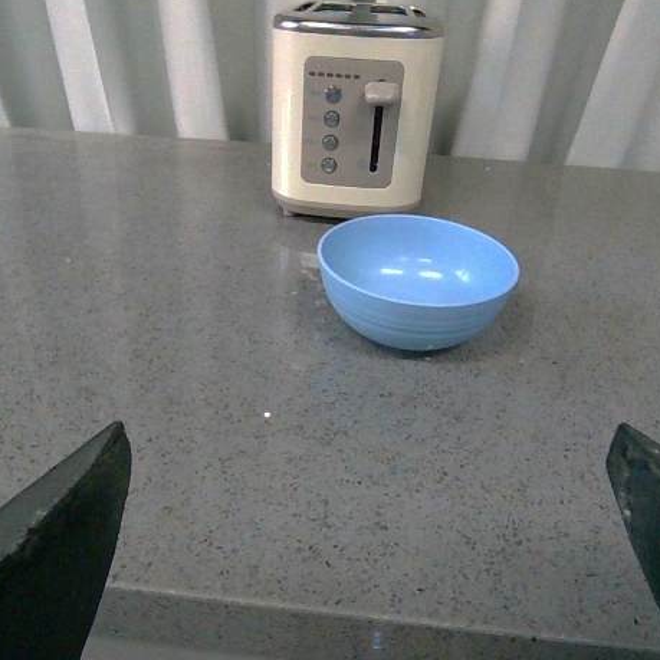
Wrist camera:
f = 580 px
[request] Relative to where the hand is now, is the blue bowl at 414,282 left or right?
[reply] Easy: right.
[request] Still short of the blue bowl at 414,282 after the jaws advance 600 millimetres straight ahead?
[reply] No.
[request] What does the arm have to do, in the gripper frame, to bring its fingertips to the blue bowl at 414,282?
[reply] Move the gripper 73 millimetres right, 127 millimetres down and 326 millimetres forward.
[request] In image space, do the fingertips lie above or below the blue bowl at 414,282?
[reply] The fingertips appear below the blue bowl at 414,282 in the photo.
